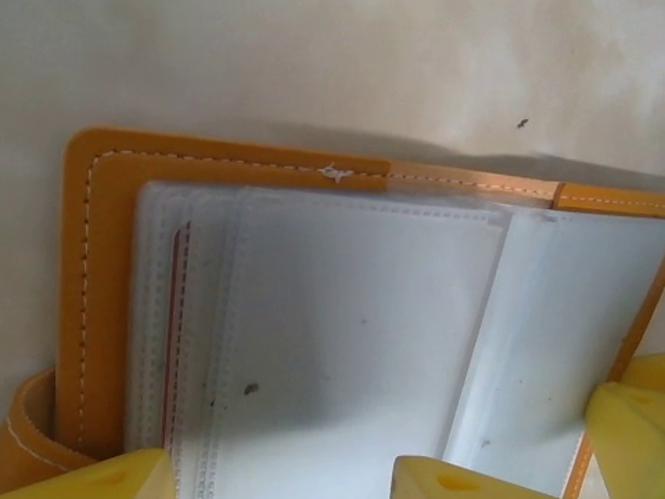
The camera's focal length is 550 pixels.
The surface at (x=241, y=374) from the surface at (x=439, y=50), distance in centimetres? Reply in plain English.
About 7.2 centimetres, straight-line.

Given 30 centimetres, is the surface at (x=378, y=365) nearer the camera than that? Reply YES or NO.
YES.

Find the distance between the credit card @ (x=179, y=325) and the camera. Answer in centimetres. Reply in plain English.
About 8.6 centimetres from the camera.

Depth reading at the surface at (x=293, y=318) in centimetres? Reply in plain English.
Close to 9.5 centimetres.

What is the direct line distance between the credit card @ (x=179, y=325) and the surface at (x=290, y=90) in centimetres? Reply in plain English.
The distance is about 4.5 centimetres.

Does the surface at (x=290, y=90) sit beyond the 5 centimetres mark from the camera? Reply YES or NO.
YES.

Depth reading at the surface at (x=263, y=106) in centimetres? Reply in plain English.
Estimated at 9.5 centimetres.

